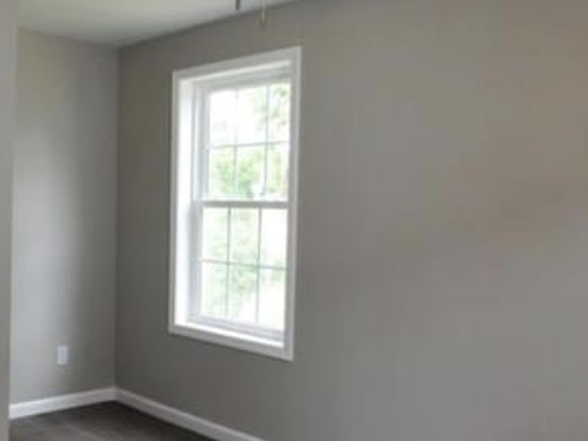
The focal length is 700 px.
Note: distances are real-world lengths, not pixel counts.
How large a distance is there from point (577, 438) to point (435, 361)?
64 centimetres

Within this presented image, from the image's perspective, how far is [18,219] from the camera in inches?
167

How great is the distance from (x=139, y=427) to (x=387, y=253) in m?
1.98

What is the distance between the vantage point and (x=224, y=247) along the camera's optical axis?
4265mm

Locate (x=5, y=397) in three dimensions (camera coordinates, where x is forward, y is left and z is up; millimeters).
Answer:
(3444, 1486, -915)

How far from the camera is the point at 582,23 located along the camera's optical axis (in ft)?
9.26

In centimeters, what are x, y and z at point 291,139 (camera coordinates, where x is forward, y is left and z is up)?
(372, 2, 42)

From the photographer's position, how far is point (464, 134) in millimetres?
3118

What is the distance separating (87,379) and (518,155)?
314cm

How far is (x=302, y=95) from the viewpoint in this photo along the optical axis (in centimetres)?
369

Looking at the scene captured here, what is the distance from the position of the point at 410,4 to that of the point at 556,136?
924mm

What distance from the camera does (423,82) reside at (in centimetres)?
325

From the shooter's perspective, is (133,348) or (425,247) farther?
(133,348)

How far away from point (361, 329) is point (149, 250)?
1.73 meters

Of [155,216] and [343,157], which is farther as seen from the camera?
[155,216]

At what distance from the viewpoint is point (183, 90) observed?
436cm

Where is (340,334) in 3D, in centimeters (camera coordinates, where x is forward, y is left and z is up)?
(351, -23, -57)

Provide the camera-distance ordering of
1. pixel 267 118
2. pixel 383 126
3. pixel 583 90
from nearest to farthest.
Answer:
pixel 583 90 → pixel 383 126 → pixel 267 118

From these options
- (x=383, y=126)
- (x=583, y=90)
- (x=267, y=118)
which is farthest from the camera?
(x=267, y=118)

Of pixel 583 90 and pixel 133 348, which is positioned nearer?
pixel 583 90

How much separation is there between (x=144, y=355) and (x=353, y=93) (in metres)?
2.26

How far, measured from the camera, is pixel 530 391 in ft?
9.53

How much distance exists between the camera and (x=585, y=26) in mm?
2814
